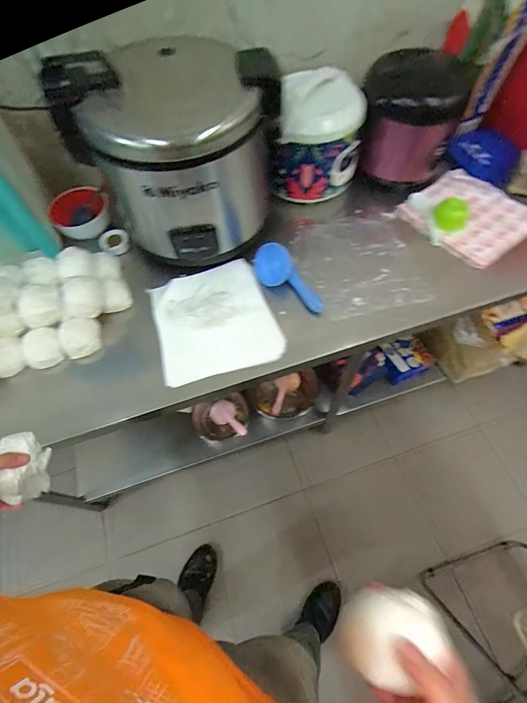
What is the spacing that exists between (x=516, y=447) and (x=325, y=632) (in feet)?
3.356

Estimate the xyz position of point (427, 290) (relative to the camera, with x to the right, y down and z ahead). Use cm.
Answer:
(38.1, -14.1, 83.7)

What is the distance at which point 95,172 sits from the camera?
83.7cm

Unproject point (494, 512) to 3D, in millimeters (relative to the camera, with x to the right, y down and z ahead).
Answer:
(895, 622, 1399)

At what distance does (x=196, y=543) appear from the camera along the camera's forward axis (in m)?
1.364

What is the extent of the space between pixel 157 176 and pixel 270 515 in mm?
1243

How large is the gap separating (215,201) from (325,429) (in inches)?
40.79

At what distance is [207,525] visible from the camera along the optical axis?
55.11 inches

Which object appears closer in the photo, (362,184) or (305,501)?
(362,184)

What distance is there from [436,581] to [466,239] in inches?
43.83

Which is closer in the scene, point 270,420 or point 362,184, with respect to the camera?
point 362,184

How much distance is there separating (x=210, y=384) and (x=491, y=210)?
2.776ft

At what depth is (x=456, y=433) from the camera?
151.4 cm

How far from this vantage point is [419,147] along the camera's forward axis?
0.910 metres

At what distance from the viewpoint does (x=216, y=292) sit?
32.74 inches

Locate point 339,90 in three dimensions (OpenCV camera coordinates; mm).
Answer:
(170, -586, 811)

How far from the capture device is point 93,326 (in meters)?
0.810

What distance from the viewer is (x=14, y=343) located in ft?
2.578

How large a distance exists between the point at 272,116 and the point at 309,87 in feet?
0.623

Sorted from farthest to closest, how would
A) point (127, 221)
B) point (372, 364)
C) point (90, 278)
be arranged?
point (372, 364)
point (127, 221)
point (90, 278)

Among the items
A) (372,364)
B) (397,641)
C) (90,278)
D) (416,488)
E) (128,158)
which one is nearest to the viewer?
(397,641)

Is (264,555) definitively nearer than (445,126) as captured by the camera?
No

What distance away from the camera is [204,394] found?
76.3cm
